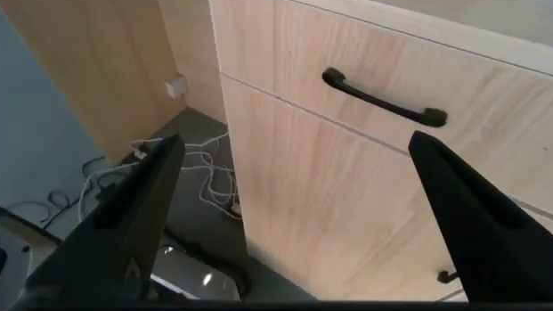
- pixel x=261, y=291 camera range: 101.7 centimetres.
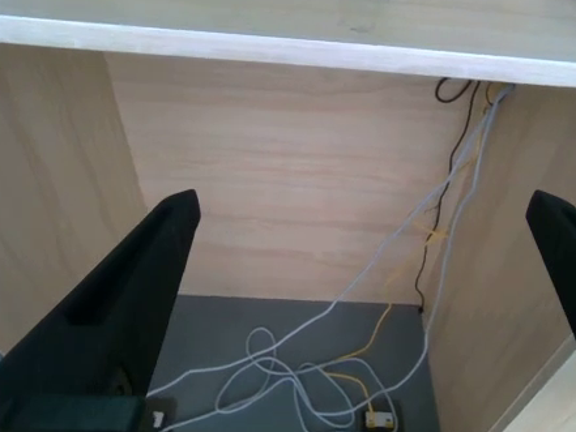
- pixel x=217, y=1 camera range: 33.9 centimetres.
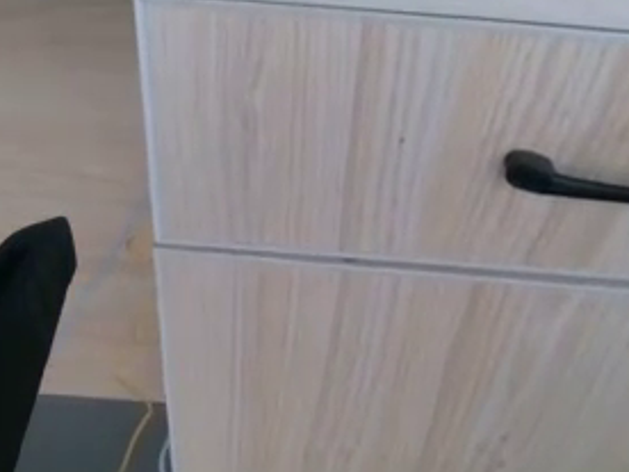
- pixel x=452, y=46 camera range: 29.0 centimetres.
